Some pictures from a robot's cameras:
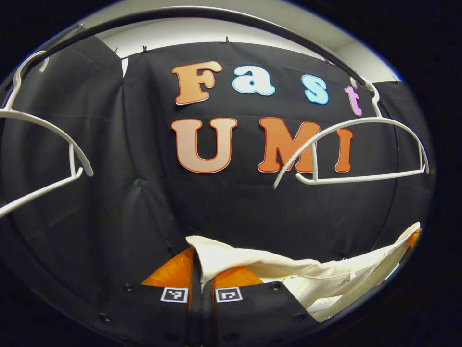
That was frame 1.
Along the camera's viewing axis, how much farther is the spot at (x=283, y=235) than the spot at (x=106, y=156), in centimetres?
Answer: 34.5
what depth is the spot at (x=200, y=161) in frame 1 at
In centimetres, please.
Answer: 75.5
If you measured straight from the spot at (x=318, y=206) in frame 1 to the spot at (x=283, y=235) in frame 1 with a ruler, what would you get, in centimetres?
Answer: 29.3
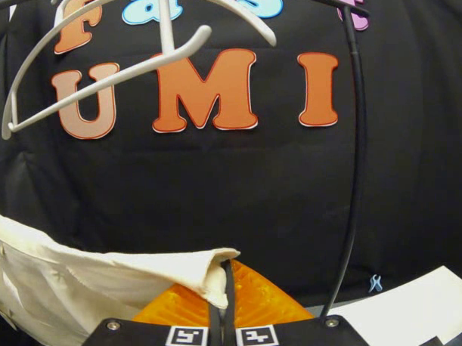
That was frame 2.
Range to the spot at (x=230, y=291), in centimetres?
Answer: 10.3
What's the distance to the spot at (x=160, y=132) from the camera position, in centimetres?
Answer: 82.1
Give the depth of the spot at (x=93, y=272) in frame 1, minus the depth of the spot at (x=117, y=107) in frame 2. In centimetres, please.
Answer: -47.6
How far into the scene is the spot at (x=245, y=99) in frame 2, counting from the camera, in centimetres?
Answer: 77.1
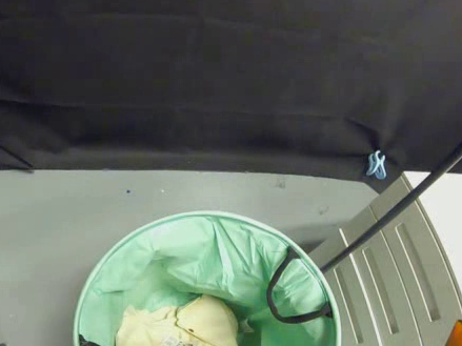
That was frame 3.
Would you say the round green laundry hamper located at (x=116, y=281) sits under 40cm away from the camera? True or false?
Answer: False
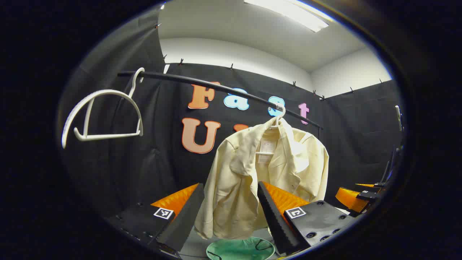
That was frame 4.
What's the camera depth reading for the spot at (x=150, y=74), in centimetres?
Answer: 20.2
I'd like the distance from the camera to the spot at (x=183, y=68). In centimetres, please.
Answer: 97.7
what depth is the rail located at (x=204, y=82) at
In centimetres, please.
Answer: 24.8
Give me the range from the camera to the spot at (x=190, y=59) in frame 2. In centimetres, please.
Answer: 72.8
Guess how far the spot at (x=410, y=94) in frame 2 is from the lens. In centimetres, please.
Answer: 75.4
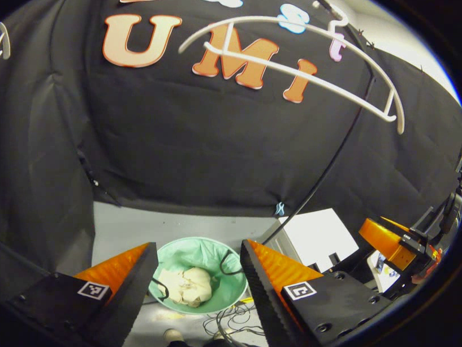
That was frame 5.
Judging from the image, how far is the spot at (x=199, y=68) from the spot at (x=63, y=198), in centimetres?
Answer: 98.8
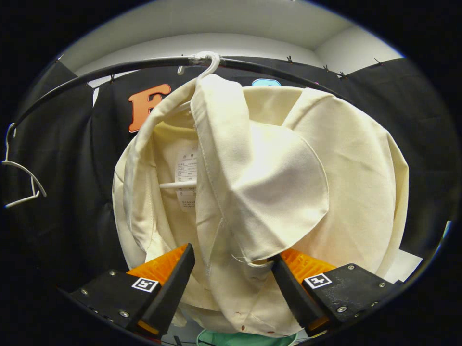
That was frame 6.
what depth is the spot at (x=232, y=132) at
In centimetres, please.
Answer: 10.9
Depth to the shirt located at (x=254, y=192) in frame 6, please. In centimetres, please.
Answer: 9.3
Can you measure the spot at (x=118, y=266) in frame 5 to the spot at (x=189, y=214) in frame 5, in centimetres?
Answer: 134.9
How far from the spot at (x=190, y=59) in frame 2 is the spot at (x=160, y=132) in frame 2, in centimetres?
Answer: 31.0
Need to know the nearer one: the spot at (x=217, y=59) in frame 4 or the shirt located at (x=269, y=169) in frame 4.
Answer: shirt located at (x=269, y=169) in frame 4
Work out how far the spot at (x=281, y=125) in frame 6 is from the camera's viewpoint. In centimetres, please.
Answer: 12.2
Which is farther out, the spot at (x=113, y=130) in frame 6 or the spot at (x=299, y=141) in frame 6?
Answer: spot at (x=113, y=130) in frame 6
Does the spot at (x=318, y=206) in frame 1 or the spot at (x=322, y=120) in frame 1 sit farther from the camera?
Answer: spot at (x=318, y=206) in frame 1
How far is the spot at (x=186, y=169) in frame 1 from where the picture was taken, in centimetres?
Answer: 77.2
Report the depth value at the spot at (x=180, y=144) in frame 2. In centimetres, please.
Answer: 82.5
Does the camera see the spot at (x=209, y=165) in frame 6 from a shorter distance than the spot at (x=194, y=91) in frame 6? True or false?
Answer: True
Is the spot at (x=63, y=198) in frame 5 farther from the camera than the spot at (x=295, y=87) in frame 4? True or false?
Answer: False
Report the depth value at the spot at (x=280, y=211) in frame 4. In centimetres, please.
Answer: 6.7
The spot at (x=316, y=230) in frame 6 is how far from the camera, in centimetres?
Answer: 11.5
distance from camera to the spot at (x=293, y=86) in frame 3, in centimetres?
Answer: 94.2
